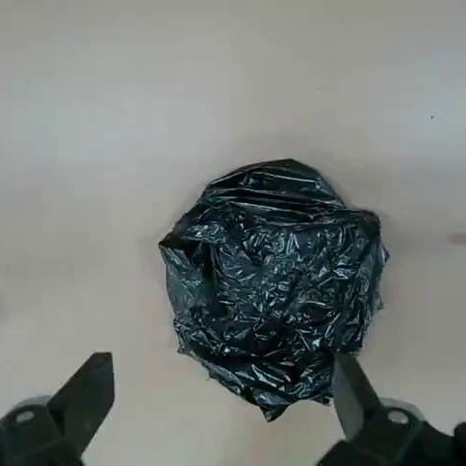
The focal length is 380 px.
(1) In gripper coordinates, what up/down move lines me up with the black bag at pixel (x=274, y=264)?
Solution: 4.4 centimetres down
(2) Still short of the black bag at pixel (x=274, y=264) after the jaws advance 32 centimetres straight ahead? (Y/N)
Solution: Y
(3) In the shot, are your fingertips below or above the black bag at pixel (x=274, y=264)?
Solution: below
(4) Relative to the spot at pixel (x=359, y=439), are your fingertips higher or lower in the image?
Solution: higher
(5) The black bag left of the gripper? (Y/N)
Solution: N
